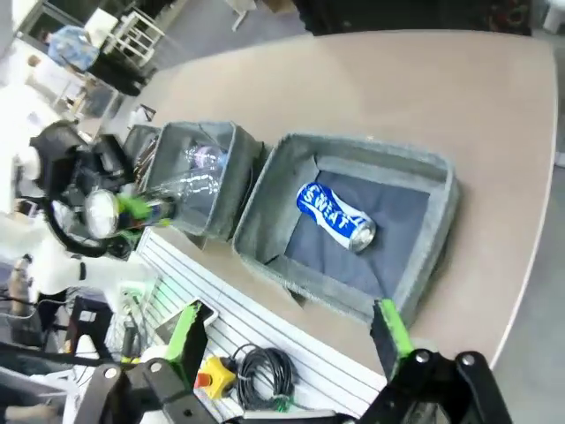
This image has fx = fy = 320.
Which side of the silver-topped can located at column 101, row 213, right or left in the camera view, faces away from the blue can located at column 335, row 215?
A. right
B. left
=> B. left
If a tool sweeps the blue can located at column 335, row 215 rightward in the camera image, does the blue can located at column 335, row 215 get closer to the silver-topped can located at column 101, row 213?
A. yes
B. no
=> B. no
